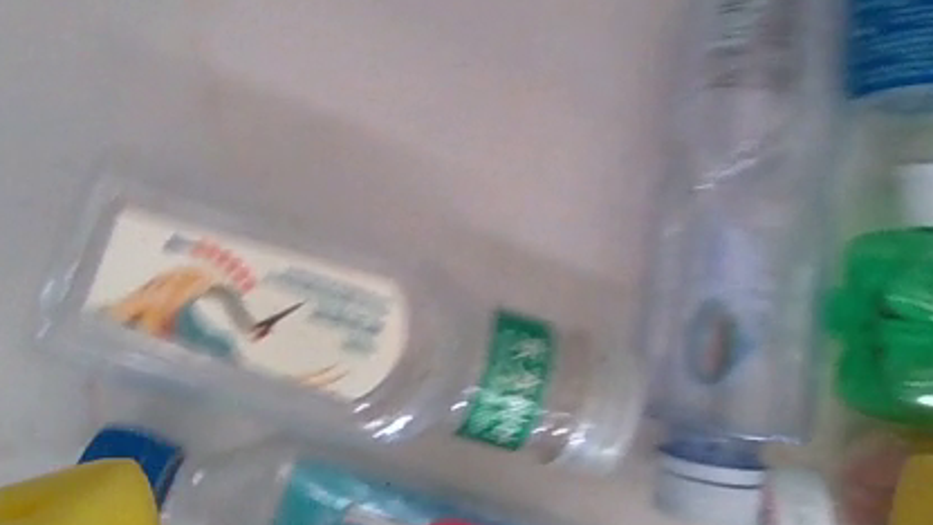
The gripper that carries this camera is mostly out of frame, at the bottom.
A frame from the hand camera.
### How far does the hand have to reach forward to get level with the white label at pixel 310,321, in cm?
11.5cm.

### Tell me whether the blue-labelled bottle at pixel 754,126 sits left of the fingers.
No.

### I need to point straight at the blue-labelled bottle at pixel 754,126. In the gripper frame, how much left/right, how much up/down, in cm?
Right 6.9cm, down 2.6cm.

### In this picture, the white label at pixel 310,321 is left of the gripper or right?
Left.

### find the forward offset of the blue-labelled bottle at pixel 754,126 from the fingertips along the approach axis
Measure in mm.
168mm.

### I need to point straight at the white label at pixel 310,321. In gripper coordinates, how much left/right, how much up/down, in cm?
Left 5.2cm, down 5.7cm.

